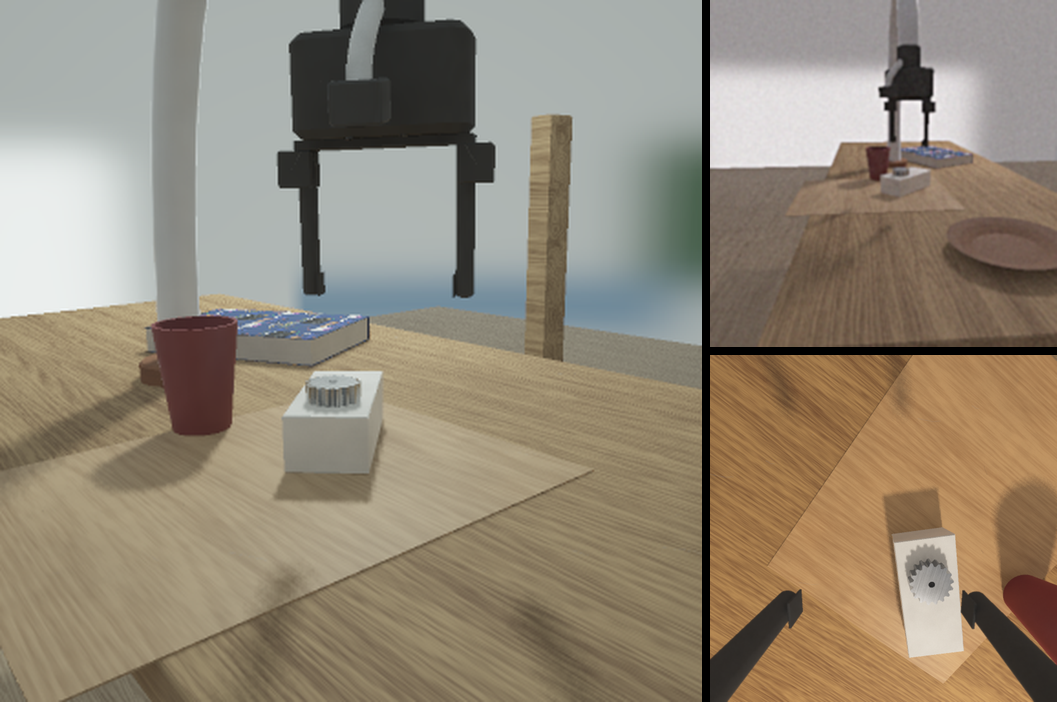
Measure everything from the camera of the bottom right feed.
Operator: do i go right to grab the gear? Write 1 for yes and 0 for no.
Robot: 1
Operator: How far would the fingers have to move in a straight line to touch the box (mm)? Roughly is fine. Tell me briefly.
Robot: 114 mm away.
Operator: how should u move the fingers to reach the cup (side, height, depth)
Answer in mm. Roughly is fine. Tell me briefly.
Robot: 147 mm to the right, 49 mm down and 69 mm forward to reach the cup.
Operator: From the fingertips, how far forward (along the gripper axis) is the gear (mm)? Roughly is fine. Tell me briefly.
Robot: The gear is 68 mm ahead.
